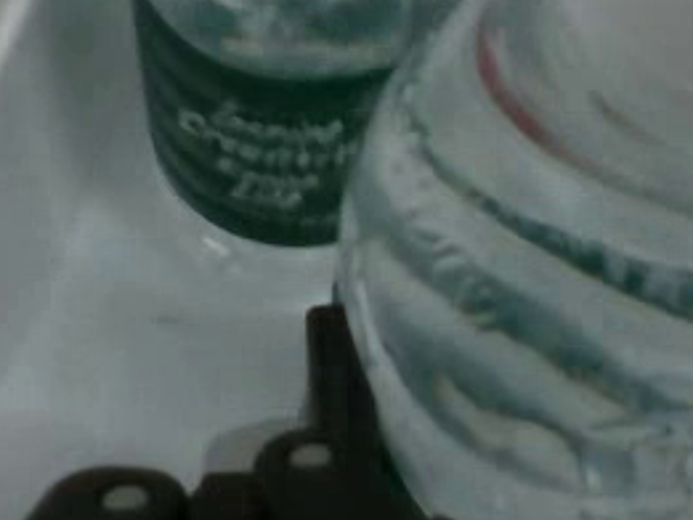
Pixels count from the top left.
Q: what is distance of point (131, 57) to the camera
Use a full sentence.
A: From where the picture was taken, point (131, 57) is about 33 centimetres away.
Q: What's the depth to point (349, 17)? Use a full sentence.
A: The range from the camera to point (349, 17) is 24 centimetres.
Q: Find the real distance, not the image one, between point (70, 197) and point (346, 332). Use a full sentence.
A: The real-world distance between point (70, 197) and point (346, 332) is approximately 17 centimetres.
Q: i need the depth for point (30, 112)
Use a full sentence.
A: Relative to the camera, point (30, 112) sits at a depth of 29 centimetres.
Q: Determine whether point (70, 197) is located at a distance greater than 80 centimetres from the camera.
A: No
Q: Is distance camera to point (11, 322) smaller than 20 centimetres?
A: No
